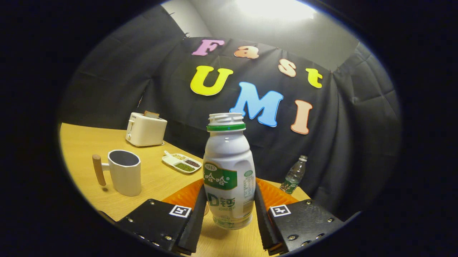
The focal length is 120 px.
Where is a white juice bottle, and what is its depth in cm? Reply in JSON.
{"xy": [229, 167], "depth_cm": 9.7}
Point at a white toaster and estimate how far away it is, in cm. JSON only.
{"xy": [145, 129], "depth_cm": 60.9}
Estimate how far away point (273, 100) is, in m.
0.842
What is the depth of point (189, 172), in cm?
48.4
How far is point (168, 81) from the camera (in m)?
1.027
